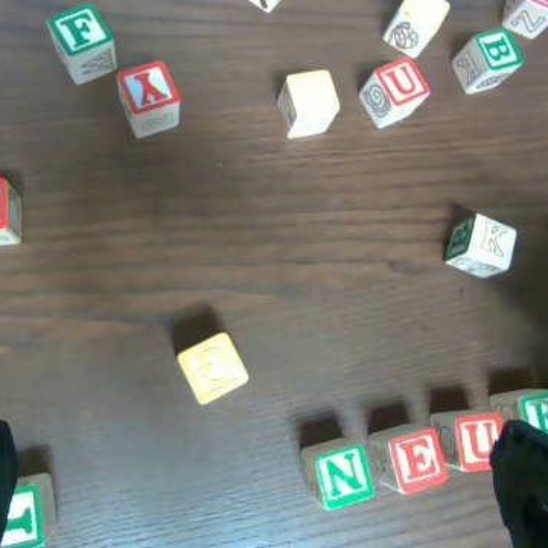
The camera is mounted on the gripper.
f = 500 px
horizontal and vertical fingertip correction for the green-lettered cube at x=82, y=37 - 10.1 cm to the left, 7.0 cm up.
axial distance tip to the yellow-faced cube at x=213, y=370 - 14.8 cm.
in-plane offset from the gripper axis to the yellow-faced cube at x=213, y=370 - 1.9 cm to the left, 9.4 cm down.
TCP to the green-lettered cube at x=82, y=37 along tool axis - 25.9 cm.
